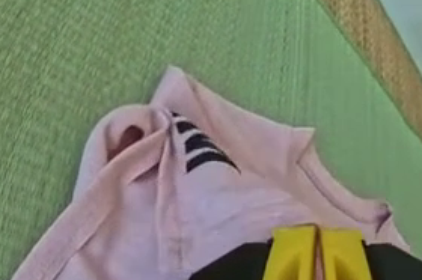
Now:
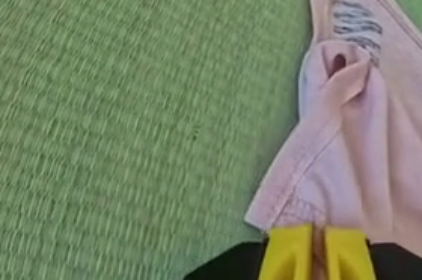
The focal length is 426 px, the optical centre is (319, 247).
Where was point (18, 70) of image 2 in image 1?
out of view
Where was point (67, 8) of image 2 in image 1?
out of view
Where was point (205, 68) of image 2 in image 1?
out of view
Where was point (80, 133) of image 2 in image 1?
out of view
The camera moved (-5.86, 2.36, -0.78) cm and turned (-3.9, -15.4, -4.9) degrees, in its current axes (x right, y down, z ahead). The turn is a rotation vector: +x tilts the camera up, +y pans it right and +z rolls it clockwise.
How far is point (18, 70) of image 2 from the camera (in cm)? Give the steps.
In image 1: out of view, so can't triangulate
Depth by eye ≈ 14.5 cm
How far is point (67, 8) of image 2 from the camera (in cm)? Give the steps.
In image 1: out of view, so can't triangulate
Depth by eye ≈ 15.9 cm
